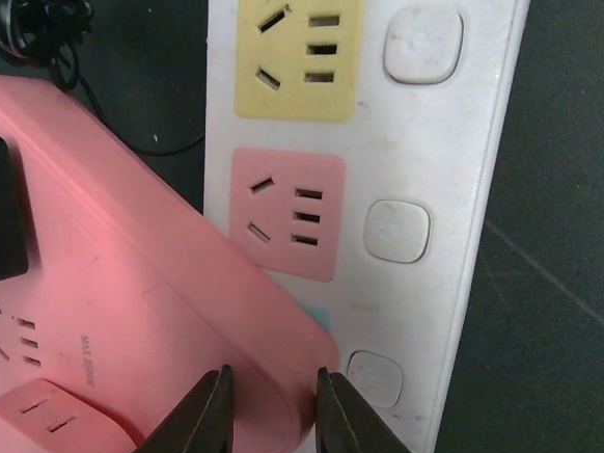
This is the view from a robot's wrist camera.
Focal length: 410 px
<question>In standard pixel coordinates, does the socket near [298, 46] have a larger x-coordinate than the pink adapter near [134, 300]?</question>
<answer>yes</answer>
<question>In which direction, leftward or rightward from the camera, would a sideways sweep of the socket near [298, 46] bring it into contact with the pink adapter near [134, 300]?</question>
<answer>leftward</answer>
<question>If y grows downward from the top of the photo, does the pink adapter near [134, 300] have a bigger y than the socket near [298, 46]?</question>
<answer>yes</answer>
